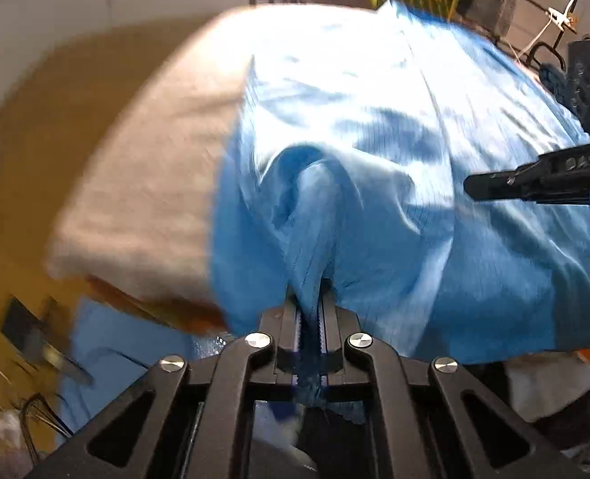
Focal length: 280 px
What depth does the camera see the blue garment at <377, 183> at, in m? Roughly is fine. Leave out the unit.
0.13
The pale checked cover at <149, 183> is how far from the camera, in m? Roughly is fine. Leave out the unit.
0.22
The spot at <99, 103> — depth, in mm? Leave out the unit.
735
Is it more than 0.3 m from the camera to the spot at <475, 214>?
No
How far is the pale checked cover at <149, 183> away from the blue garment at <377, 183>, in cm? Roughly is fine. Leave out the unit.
20
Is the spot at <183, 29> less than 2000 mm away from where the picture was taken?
Yes
